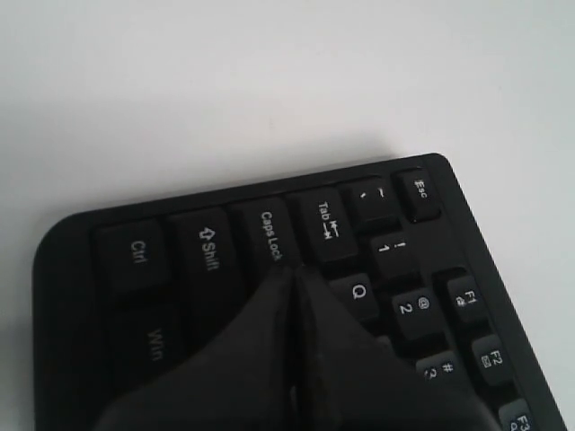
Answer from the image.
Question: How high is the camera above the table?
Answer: 144 mm

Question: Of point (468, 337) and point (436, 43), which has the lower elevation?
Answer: point (436, 43)

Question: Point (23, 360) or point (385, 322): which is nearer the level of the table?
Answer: point (23, 360)

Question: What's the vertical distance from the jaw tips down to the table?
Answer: 26 mm

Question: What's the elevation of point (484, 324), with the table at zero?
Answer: 23 mm

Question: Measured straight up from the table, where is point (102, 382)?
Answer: 15 mm

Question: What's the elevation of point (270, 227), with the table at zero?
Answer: 20 mm

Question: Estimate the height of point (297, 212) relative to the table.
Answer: 19 mm

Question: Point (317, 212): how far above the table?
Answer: 20 mm

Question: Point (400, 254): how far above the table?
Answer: 22 mm

